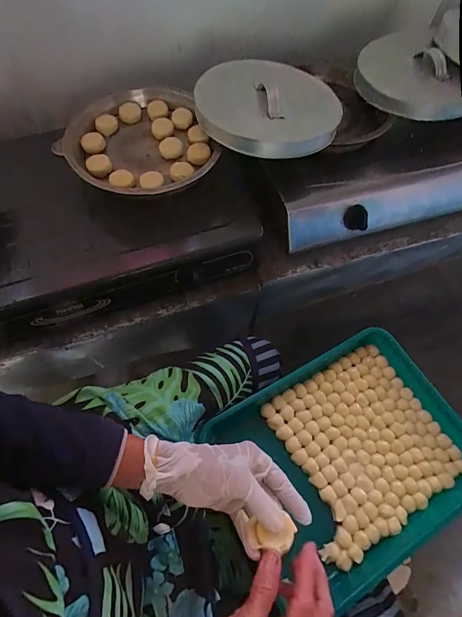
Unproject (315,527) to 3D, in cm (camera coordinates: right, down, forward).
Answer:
(11.9, 30.7, 47.3)

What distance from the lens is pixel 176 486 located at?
1.098 ft

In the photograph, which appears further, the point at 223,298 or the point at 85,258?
the point at 223,298

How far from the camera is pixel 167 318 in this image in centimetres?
64.3

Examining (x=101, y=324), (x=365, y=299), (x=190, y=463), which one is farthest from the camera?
(x=365, y=299)

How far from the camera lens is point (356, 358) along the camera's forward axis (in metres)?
0.57

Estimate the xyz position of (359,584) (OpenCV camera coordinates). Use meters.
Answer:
(0.157, 0.336, 0.410)

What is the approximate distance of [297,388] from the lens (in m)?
0.54

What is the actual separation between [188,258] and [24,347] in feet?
1.05

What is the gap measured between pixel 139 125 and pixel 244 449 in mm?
572

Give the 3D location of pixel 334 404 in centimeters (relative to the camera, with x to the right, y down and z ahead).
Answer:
(16.4, 15.3, 53.6)

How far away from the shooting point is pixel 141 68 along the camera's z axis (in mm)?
701

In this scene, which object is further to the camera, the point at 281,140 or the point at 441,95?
the point at 441,95

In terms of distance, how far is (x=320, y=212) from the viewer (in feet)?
2.00

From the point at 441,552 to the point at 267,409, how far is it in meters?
0.70

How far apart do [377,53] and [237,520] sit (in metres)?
0.86

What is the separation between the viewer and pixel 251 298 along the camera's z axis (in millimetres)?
690

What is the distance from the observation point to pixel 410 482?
48.9 cm

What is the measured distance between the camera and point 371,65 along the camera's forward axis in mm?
697

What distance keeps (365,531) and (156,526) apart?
281mm

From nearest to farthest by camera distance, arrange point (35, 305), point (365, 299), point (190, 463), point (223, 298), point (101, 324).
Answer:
point (190, 463), point (35, 305), point (101, 324), point (223, 298), point (365, 299)

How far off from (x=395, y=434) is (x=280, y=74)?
0.62 meters

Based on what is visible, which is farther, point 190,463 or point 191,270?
point 191,270
